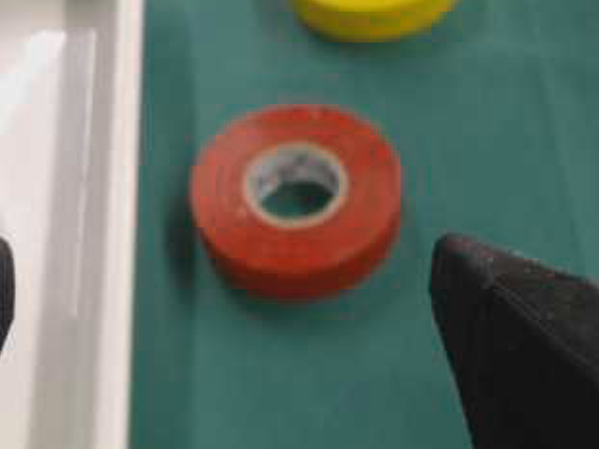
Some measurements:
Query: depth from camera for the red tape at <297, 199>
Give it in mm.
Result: Roughly 449 mm.
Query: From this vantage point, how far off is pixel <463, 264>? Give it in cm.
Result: Roughly 14.9 cm.
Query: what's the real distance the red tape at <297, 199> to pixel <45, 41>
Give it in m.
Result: Roughly 0.139 m.
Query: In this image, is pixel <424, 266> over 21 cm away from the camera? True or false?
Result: True.
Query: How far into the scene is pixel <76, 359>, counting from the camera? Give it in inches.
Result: Roughly 16.4 in.
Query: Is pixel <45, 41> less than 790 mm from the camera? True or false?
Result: True.
